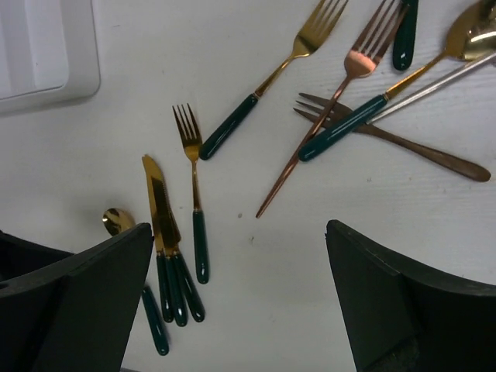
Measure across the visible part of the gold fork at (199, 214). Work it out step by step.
True span ~ 18.2 cm
Edges: (185, 110), (209, 278)
Apparent span = sqrt((209 - 185)**2 + (278 - 110)**2) = 170 px
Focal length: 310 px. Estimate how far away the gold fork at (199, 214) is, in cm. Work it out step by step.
Distance from the camera = focal length * true span / apparent span = 310 * 18.2 / 170 = 33.2 cm
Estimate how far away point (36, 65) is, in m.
0.383
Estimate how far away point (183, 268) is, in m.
0.342
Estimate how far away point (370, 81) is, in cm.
25.8
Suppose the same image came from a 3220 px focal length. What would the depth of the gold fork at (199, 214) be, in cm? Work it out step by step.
Distance from the camera = focal length * true span / apparent span = 3220 * 18.2 / 170 = 344.7 cm
